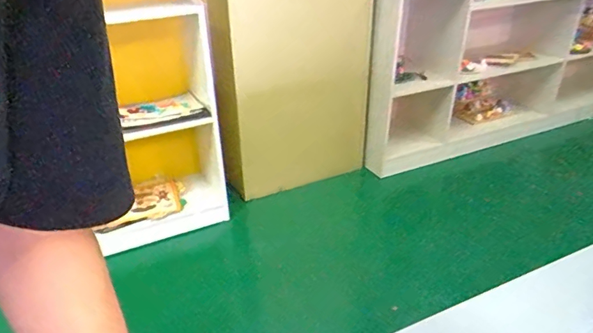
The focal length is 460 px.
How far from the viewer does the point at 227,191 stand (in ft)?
6.839

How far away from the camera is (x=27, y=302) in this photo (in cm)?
29.6

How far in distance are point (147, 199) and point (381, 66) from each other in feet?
4.291

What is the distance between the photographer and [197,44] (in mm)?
1883

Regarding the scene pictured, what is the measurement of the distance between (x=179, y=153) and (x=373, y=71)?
3.473ft

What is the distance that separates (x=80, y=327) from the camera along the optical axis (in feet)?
0.945

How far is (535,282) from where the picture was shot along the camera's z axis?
1.837ft

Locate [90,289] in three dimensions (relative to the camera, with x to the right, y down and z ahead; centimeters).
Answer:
(-13.8, 8.2, 29.8)

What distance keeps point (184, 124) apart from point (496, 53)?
5.938 ft

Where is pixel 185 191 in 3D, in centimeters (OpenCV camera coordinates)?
(-51.0, 11.5, 208.6)

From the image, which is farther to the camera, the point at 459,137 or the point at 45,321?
the point at 459,137

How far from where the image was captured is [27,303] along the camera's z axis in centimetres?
29.6

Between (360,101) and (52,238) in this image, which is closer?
(52,238)

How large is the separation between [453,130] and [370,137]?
48.5 centimetres

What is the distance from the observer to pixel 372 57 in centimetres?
233.0

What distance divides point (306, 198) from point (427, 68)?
2.929 feet

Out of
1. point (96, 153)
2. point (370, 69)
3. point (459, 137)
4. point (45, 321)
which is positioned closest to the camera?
point (45, 321)

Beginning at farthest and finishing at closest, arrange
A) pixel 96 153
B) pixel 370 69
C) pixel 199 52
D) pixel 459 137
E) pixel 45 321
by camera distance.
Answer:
pixel 459 137
pixel 370 69
pixel 199 52
pixel 96 153
pixel 45 321

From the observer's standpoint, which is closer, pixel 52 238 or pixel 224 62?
pixel 52 238

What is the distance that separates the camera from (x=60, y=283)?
294 millimetres

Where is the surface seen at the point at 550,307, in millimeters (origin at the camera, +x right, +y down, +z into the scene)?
(285, 158, 519)

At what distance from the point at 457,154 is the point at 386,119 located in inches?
19.12

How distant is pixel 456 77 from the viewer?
2438 millimetres
